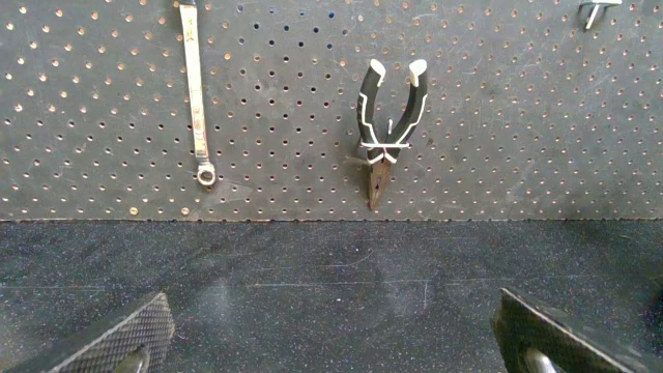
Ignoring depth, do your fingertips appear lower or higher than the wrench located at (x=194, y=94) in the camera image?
The fingertips are lower in the camera image.
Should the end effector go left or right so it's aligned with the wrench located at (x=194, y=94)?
Left, judging by the image.
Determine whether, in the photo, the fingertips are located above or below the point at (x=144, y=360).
In the photo, the fingertips are above the point at (x=144, y=360).
